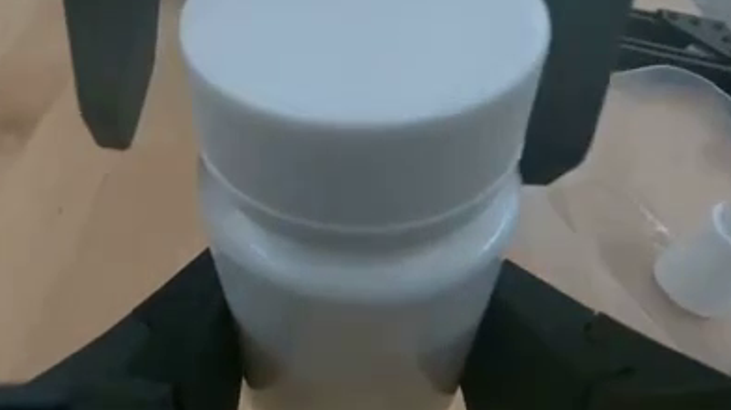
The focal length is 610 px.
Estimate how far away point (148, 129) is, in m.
0.36
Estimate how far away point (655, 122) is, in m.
0.37
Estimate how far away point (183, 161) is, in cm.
34.9
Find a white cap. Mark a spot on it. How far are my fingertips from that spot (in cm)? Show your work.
Where the fingertips would meet: at (339, 290), depth ≈ 10.9 cm
White cap: at (366, 30), depth ≈ 6.2 cm
Ahead = object depth - fingertip depth = 6.2 - 10.9 = -4.7 cm
Right of the fingertips ≈ -0.2 cm
Down from the fingertips ≈ -3.4 cm
Total distance = √(ahead² + right² + down²) = √((-4.7)² + (-0.2)² + (-3.4)²) = 5.8 cm
